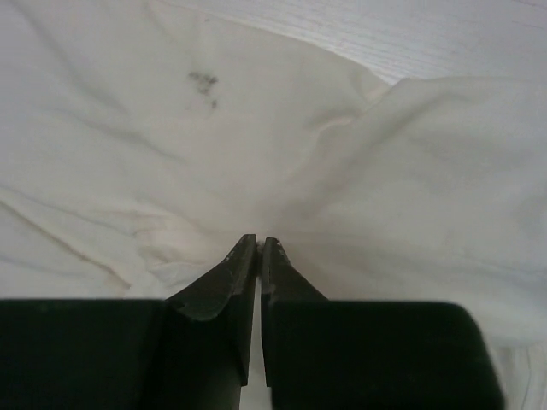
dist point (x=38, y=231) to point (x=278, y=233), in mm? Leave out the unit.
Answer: 162
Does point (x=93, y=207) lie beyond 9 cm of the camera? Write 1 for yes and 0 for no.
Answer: 1
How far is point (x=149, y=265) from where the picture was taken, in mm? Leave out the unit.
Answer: 211
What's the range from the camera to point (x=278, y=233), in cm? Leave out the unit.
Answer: 18.9
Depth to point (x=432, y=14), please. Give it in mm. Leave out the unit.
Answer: 169
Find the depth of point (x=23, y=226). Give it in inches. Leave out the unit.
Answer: 8.8
